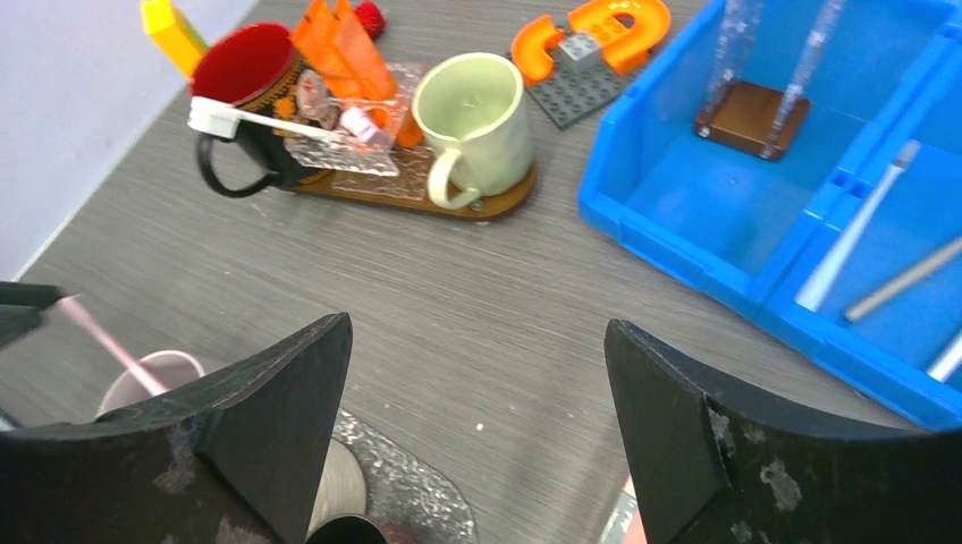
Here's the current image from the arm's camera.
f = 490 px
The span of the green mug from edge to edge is 8.2 cm.
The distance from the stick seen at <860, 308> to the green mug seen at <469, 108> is 33.9 cm.
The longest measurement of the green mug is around 11.5 cm.
